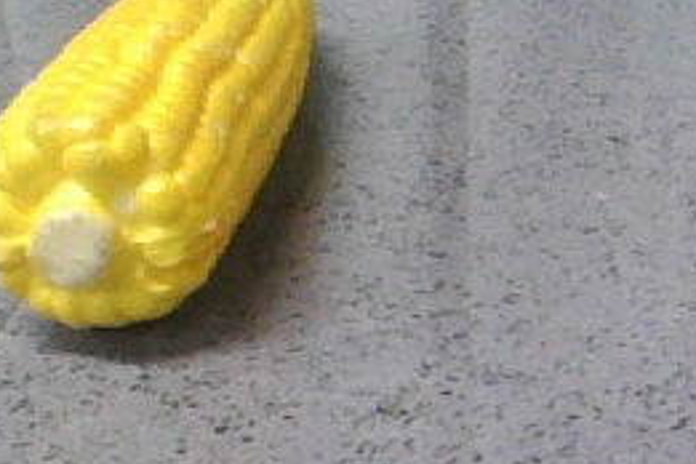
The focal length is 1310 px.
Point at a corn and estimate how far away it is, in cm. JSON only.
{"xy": [148, 132], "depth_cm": 24.2}
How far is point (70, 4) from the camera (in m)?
0.438
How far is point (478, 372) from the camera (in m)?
0.255
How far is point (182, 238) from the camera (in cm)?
24.5
